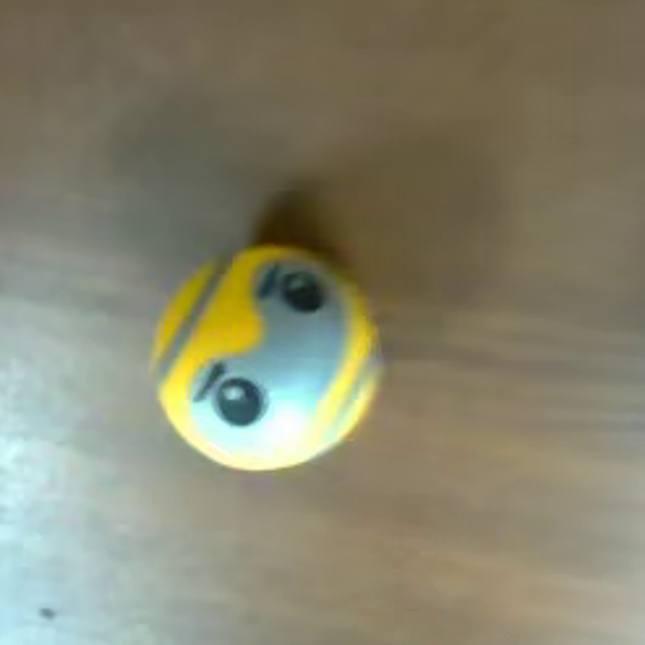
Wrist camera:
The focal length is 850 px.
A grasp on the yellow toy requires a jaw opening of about 60 mm.
